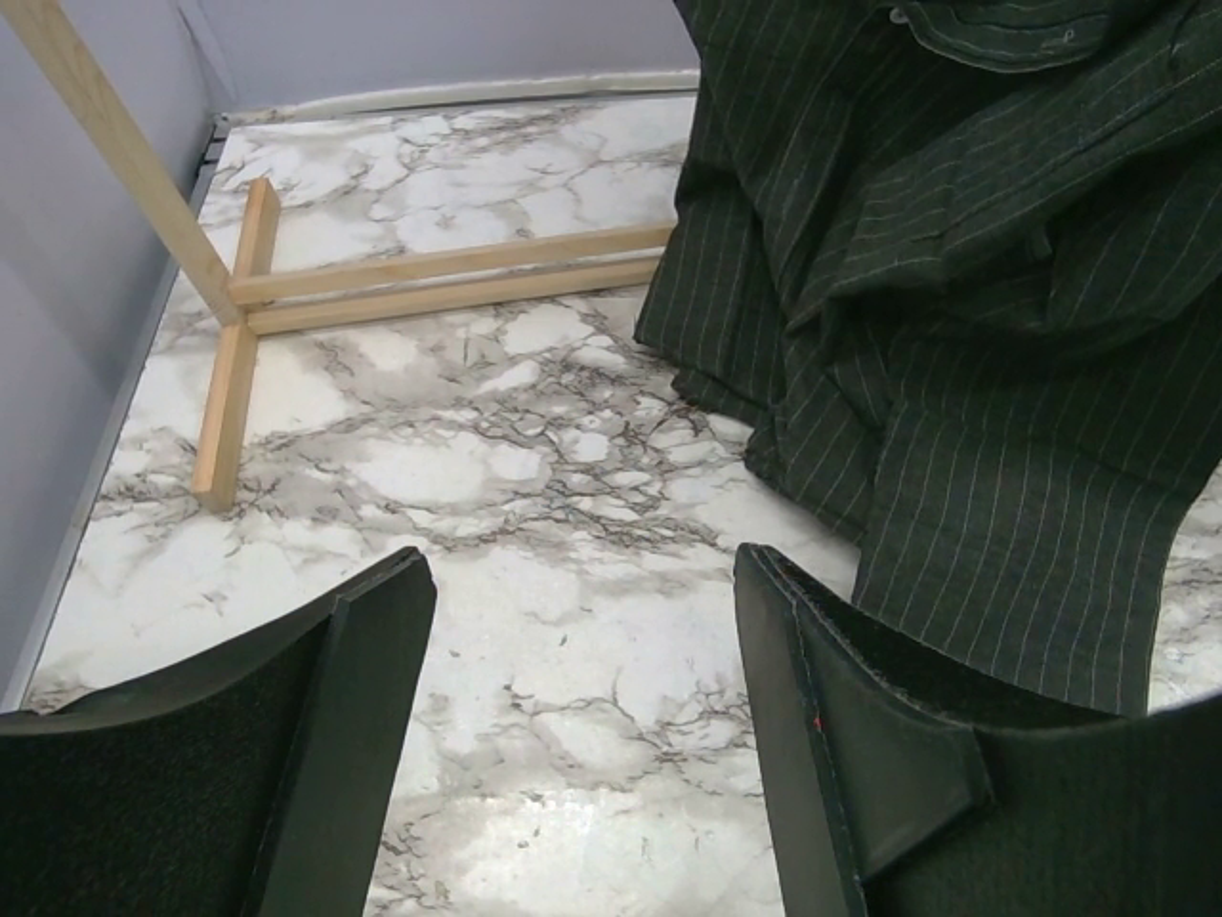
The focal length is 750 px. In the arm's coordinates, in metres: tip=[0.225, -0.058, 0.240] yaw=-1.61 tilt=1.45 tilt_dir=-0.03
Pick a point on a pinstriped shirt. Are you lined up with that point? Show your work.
Pinstriped shirt: at (940, 272)
Going straight down, the gripper lands at: (629, 783)
Error right in the image ~ 0.139 m
Error up in the image ~ 0.175 m
Image right, in the arm's axes = (cos(yaw), sin(yaw)) = (cos(-1.61), sin(-1.61)) = (-0.039, -0.999)
Image up, in the arm's axes = (-sin(yaw), cos(yaw)) = (0.999, -0.039)
Move = error right * image right + error up * image up = 0.139 * (-0.039, -0.999) + 0.175 * (0.999, -0.039) = (0.169, -0.146) m
Goal = tip + move = (0.225, -0.058) + (0.169, -0.146) = (0.394, -0.204) m
Distance to move = sqrt(0.169**2 + (-0.146)**2) = 0.223 m
Lined up (within 0.02 m)? 0.223 >= 0.02, so no
